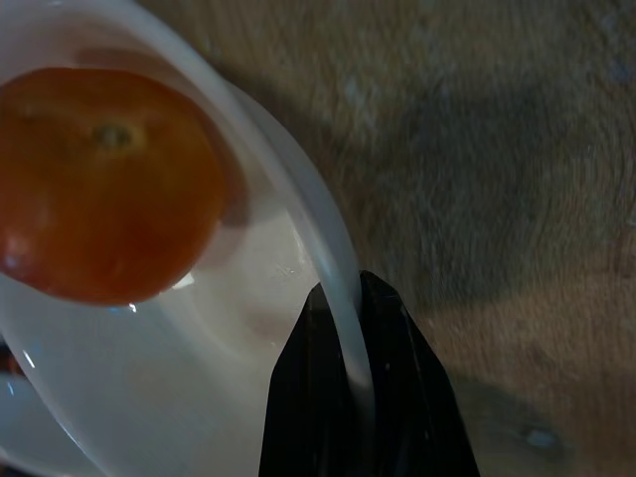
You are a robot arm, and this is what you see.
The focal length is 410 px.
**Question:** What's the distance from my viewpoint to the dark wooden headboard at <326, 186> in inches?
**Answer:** No dark wooden headboard visible.

**Question:** How much distance lies between the point at <96, 399> and the point at <160, 447>, point to point in inches?
**Answer:** 1.2

